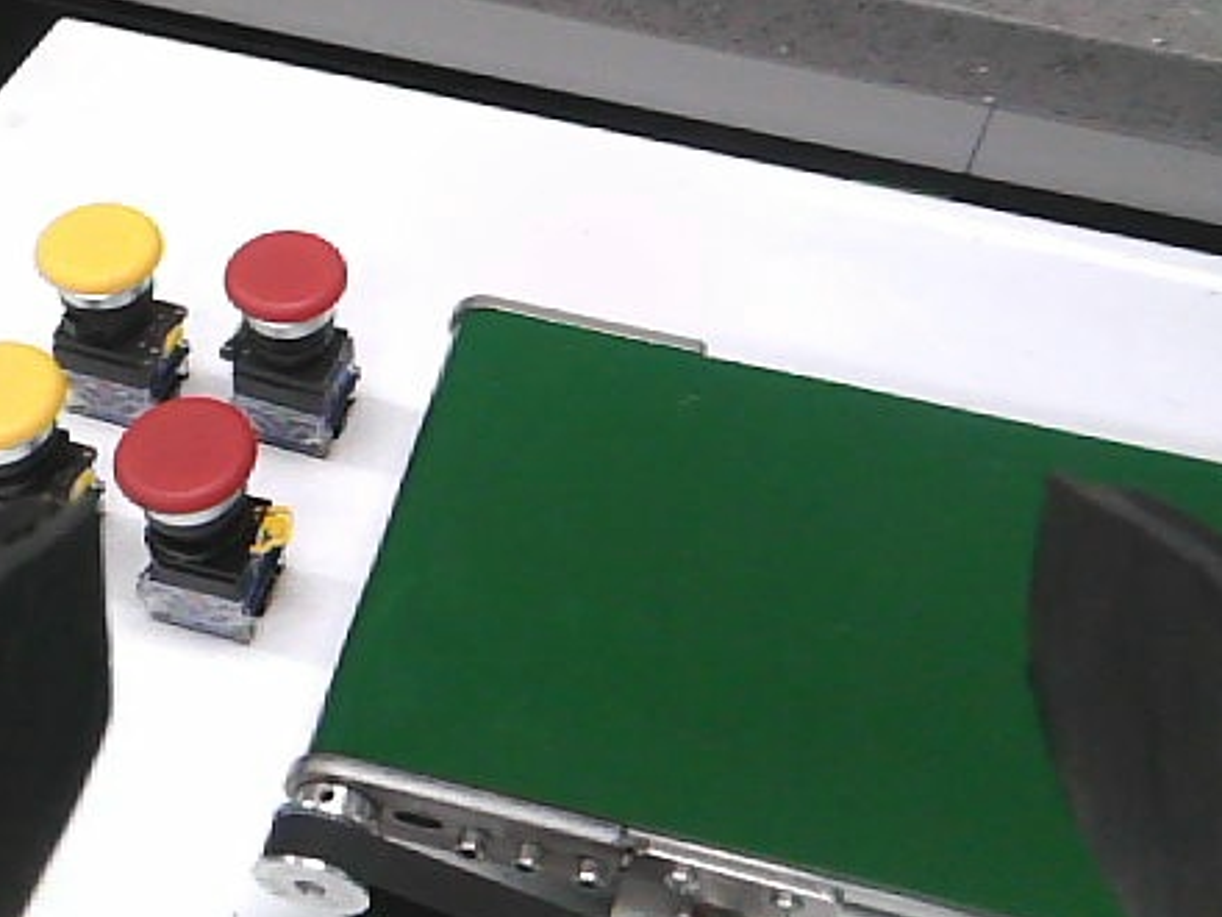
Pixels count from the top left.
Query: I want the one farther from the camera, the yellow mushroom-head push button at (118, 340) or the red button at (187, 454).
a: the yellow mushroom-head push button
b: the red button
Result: a: the yellow mushroom-head push button
